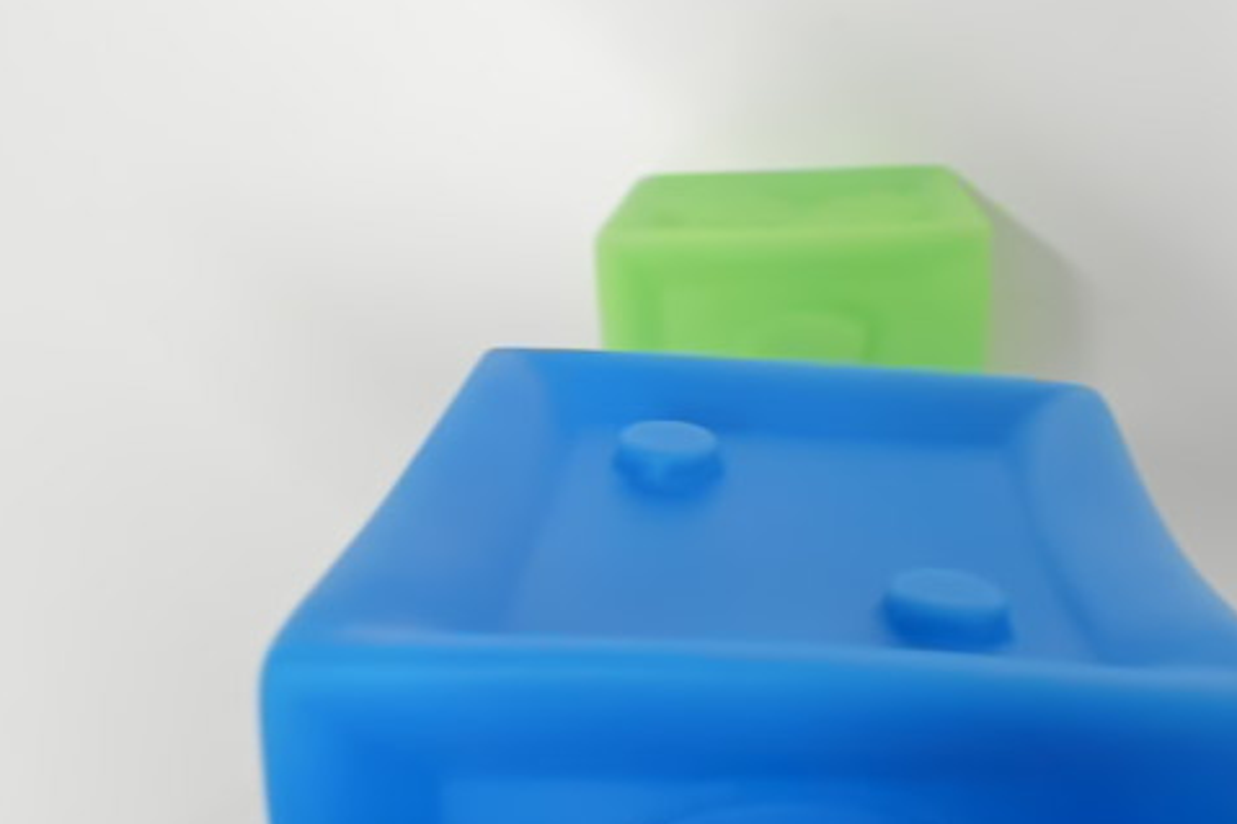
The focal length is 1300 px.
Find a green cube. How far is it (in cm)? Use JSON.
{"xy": [843, 264], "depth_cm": 18.0}
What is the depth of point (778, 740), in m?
0.07
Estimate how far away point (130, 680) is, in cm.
25.2
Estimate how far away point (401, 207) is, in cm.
22.8
